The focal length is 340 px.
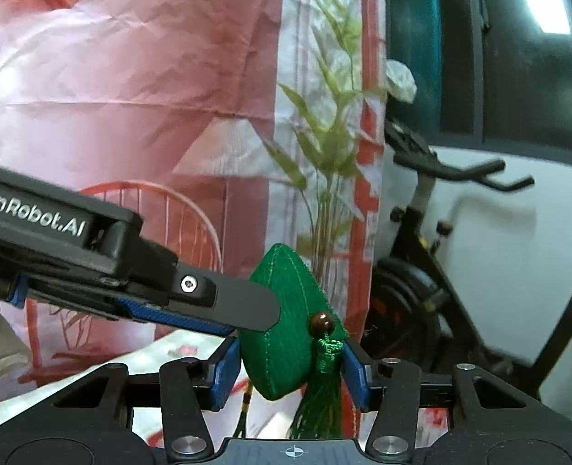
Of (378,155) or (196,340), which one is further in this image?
(378,155)

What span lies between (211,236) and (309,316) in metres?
0.587

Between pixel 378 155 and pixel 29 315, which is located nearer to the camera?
pixel 29 315

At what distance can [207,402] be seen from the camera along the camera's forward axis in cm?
8.4

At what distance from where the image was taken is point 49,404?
57 mm

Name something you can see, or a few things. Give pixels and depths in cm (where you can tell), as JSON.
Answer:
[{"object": "green stuffed sachet", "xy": [281, 325], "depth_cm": 12.9}, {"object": "green tassel", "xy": [320, 402]}, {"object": "brown bead", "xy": [321, 322], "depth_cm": 12.8}]

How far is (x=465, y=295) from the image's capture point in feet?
3.728

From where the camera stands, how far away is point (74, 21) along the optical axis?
432 mm

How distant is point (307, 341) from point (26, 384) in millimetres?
662

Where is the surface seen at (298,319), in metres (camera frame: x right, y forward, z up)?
(0.005, 0.131, -0.034)

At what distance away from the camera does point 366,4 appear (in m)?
0.836

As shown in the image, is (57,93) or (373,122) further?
(373,122)

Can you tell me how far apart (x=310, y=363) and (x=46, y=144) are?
1.865 ft

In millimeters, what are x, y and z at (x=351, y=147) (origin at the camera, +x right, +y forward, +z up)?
(174, 890, 230)

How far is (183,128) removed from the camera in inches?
24.08

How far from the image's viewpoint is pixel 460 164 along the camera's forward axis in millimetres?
1178

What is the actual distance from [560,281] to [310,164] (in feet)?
2.979

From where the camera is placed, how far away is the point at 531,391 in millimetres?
694
